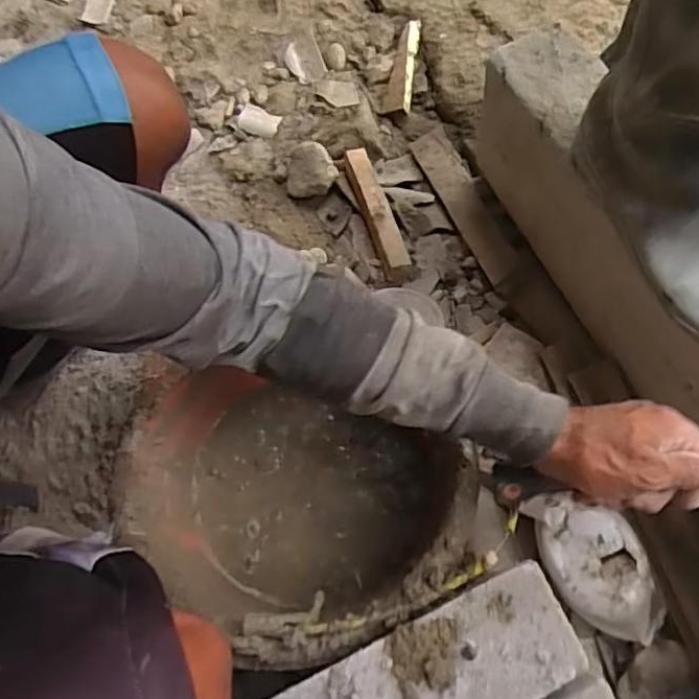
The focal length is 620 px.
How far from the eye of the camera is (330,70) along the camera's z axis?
90.2 centimetres

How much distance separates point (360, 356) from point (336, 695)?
0.735 feet

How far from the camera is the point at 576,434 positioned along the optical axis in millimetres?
404

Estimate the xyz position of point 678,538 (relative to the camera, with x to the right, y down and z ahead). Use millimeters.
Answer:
(327, 187, 609)

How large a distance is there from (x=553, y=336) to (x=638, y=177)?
0.29 m

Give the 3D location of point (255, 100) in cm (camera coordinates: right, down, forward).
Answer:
(-13.7, -36.6, 89.5)

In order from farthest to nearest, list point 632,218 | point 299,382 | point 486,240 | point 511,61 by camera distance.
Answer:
point 486,240, point 511,61, point 632,218, point 299,382

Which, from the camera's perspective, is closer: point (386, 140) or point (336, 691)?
point (336, 691)

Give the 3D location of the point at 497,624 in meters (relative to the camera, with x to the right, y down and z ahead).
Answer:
(0.103, 0.188, 0.440)

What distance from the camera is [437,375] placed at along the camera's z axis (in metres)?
0.41

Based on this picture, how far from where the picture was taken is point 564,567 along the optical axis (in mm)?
586

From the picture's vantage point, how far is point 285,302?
40.6cm

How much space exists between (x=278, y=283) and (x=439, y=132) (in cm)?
54.5

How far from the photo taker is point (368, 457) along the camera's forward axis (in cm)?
60.5

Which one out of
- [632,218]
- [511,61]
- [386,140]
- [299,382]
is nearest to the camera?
[299,382]

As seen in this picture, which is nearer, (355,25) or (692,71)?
(692,71)

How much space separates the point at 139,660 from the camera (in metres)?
0.30

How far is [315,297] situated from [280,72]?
63.7cm

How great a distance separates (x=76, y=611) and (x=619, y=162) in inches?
18.56

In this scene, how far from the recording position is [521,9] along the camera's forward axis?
3.109ft

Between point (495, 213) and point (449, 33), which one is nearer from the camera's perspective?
point (495, 213)

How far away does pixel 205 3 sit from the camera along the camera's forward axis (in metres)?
0.97

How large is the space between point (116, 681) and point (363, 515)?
0.32m
